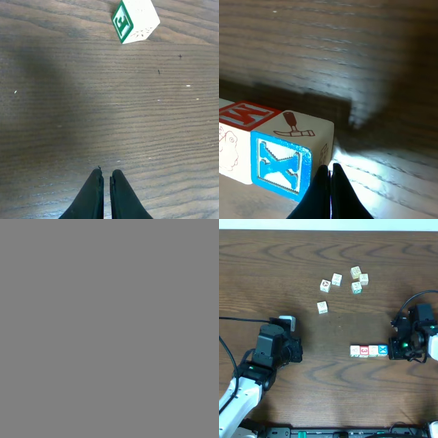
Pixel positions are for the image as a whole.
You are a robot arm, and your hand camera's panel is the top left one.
1. Determine if the end effector, advanced 23 centimeters along its pointing direction, would still be short of the green-marked cube at pixel 135,22.
no
2. To center the gripper on the green-marked cube at pixel 135,22, go left or right? Answer in a sentence.
In the photo, the green-marked cube at pixel 135,22 is found to the right of the gripper.
3. Along the gripper frame's vertical axis, how far is the green-marked cube at pixel 135,22 from where the gripper points, in centimeters? Answer in a sentence.
Measured in the wrist cam image, the green-marked cube at pixel 135,22's vertical distance from the end effector's aim line is 6.5 centimeters up.
